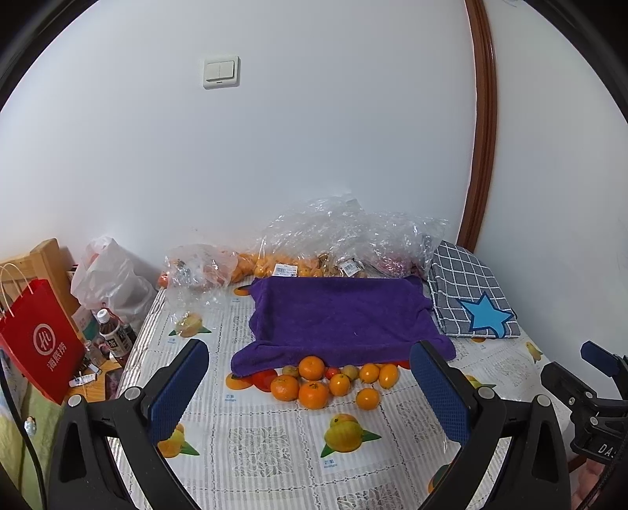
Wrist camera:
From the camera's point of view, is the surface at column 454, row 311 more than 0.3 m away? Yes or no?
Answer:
Yes
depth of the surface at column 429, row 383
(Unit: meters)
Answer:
0.086
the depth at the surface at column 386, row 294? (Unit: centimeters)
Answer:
53.9
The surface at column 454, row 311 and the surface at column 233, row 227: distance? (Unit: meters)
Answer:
0.596
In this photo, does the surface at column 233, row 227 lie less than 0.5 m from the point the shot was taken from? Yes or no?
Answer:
No
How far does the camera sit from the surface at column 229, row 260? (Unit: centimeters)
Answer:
54.7
